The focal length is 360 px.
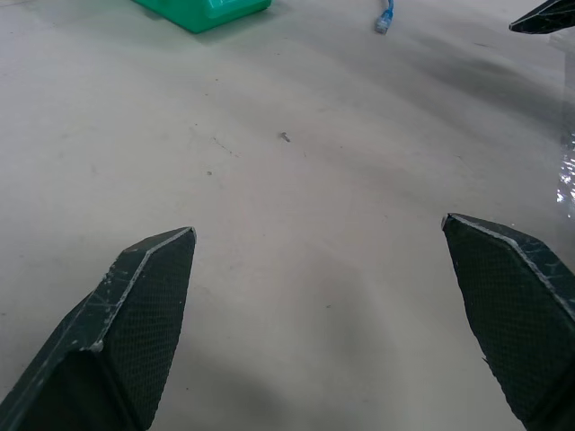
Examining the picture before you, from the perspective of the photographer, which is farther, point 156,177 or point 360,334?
point 156,177

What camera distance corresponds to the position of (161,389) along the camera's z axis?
0.075 meters

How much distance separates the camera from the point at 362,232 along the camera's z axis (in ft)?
0.534

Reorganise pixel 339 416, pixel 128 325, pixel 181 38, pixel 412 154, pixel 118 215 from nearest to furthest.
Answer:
pixel 128 325 < pixel 339 416 < pixel 118 215 < pixel 412 154 < pixel 181 38

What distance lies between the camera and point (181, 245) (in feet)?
0.296

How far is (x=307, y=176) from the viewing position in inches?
7.21

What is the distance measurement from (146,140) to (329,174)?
3.74 inches

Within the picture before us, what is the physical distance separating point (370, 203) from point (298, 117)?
74 mm

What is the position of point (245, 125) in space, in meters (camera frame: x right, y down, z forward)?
(-0.024, -0.052, 0.201)

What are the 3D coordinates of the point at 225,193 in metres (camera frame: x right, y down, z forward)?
(-0.029, -0.011, 0.166)

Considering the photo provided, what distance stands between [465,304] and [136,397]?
3.06 inches

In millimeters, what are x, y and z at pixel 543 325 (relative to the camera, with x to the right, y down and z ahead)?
(45, 19, 61)

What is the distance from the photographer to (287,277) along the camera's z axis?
0.466 ft

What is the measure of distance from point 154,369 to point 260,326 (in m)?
0.058

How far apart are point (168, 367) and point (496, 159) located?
22.8cm

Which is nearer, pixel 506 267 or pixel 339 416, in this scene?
pixel 506 267

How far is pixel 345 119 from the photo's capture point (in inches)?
8.77

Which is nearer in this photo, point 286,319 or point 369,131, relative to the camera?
point 286,319

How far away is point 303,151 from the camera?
195mm

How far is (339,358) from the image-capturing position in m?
0.123

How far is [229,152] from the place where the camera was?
18.4 centimetres

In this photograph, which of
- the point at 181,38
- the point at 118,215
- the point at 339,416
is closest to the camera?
the point at 339,416
